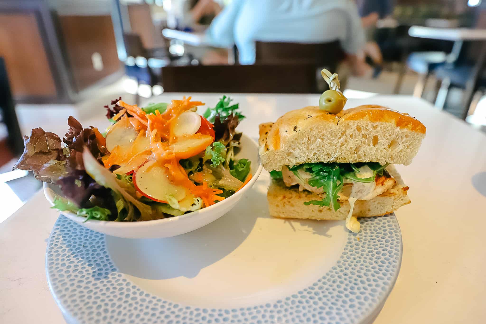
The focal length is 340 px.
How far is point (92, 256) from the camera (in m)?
0.209
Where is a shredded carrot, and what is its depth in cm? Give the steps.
Position in the image: (207, 194)
Endpoints: (193, 190), (222, 199)
Size in the image = √((222 − 193)² + (199 − 190)²) = 30 px
True size ≈ 2.0 cm
Depth = focal length × true size / size in the image = 340 × 2.0 / 30 = 22.7 cm
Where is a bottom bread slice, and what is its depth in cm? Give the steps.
Position in the image: (362, 208)
Endpoints: (268, 204), (409, 201)
Size in the image = √((409 − 268)² + (204 − 201)²) = 141 px
True size ≈ 10.4 cm
Depth = focal length × true size / size in the image = 340 × 10.4 / 141 = 25.1 cm
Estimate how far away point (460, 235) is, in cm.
23.1
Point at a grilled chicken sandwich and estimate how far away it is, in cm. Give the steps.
Position in the image: (338, 162)
Endpoints: (268, 170), (418, 150)
Size in the image = √((418 − 268)² + (170 − 150)²) = 151 px
True size ≈ 10.8 cm
Depth = focal length × true size / size in the image = 340 × 10.8 / 151 = 24.3 cm
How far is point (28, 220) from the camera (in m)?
0.249
